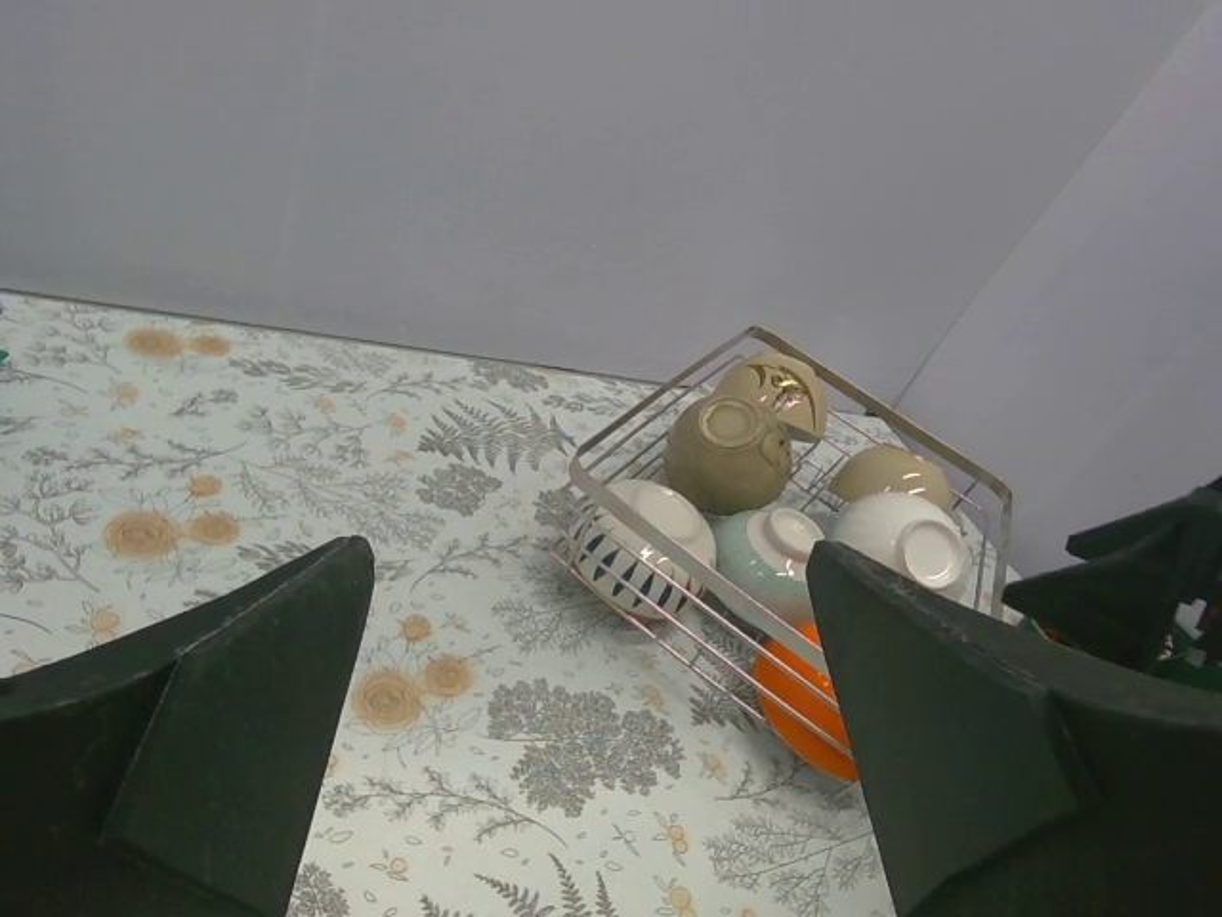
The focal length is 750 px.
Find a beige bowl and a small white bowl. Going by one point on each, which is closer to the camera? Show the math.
Beige bowl: pixel (881, 469), depth ~ 66.6 cm
Small white bowl: pixel (898, 530), depth ~ 57.5 cm
Comparison: 57.5 < 66.6
Answer: small white bowl
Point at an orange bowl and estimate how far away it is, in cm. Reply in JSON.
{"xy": [791, 686], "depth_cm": 49.0}
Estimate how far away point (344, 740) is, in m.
0.404
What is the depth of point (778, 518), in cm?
57.7
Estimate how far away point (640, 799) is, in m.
0.446
